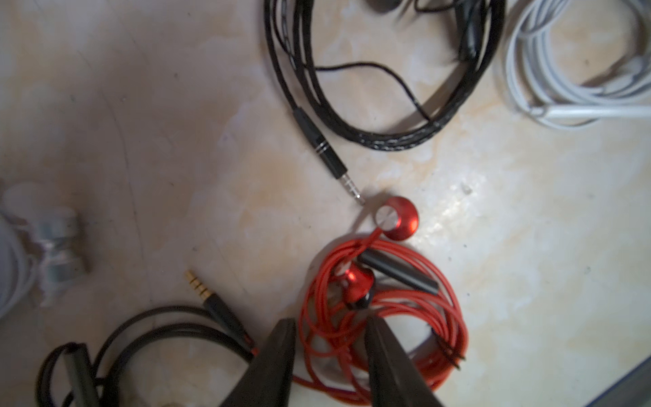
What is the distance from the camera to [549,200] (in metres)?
0.092

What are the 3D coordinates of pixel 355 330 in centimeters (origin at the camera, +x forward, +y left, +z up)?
(9.4, -1.1, -5.0)

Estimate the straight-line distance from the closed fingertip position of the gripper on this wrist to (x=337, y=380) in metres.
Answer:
0.025

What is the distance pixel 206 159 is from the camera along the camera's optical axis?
92 millimetres

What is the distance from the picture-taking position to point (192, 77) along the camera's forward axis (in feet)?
0.291

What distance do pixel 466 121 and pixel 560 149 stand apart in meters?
0.039

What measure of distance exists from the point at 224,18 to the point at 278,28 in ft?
0.068

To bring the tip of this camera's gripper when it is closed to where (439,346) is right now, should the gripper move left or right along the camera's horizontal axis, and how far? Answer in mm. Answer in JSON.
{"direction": "right", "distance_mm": 47}

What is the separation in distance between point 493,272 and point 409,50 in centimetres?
9.0

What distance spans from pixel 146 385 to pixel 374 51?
0.165m

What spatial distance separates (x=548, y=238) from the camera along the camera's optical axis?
0.093 metres

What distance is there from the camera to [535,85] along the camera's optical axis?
85 mm

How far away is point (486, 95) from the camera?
0.290 ft

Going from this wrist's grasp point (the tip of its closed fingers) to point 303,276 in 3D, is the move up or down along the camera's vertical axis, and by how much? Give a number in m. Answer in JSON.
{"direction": "up", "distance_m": 0.021}

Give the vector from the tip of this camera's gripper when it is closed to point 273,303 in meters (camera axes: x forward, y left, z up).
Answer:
(0.003, 0.024, 0.009)

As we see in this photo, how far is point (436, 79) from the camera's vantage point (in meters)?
0.088

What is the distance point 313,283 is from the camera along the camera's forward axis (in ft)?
0.311

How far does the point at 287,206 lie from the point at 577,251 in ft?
0.396

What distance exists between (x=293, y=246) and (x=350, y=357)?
0.050 metres

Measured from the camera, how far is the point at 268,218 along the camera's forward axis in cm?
9.4

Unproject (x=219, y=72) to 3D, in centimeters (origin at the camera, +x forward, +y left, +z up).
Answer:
(8.8, 4.2, 4.7)

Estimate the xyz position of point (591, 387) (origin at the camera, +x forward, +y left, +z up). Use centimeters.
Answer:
(10.0, -11.5, -7.7)
